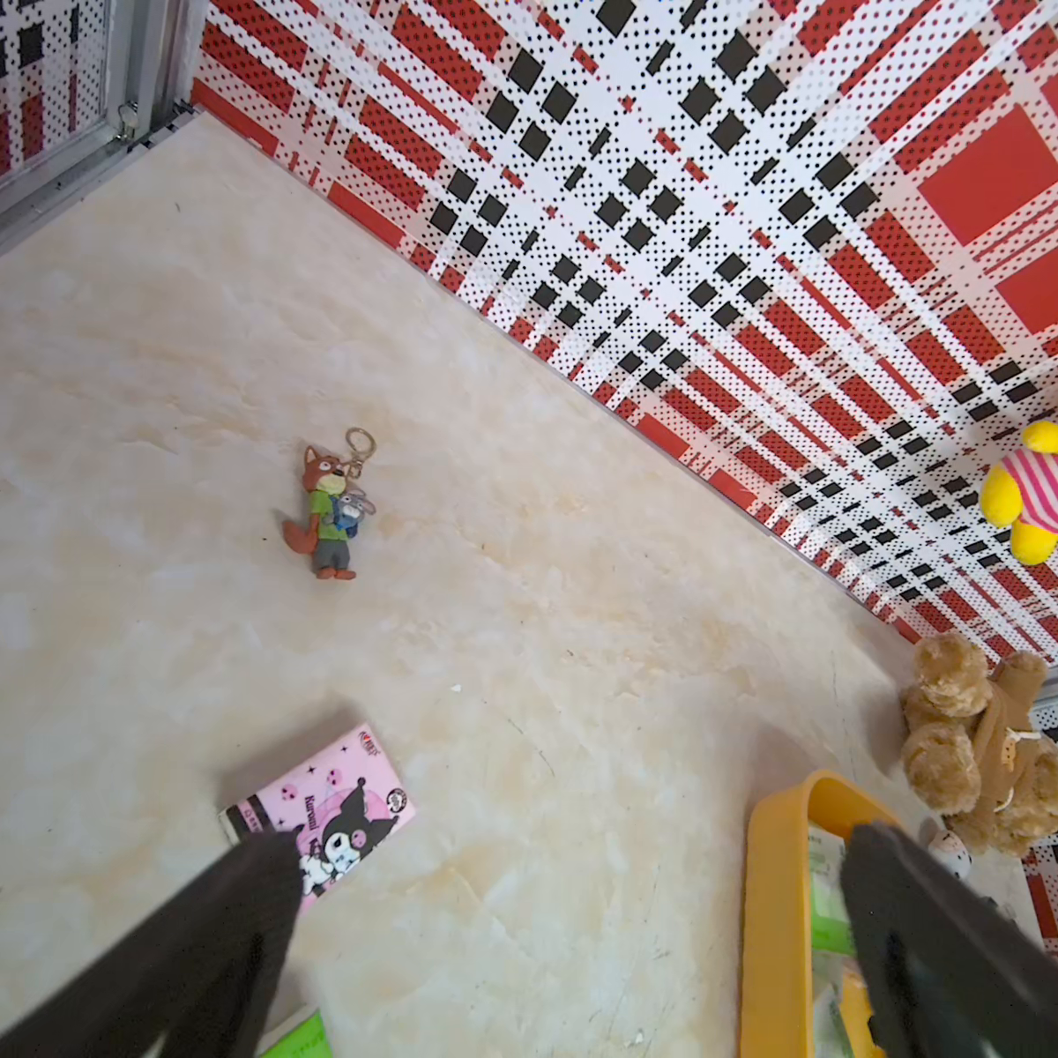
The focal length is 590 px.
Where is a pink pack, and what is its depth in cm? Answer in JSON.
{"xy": [340, 799], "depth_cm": 28.8}
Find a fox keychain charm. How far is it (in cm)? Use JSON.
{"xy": [340, 504], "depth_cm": 36.5}
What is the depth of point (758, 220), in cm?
49.4
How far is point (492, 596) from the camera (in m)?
0.428
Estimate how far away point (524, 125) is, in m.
0.468
